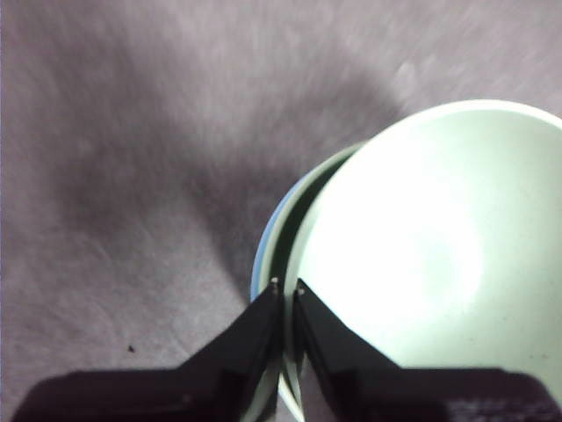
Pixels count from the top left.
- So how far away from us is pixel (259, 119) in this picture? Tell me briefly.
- Approximately 234 mm.
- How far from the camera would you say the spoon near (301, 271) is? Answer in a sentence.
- I can't spot any spoon.
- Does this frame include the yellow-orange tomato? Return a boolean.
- false
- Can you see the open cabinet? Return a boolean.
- false
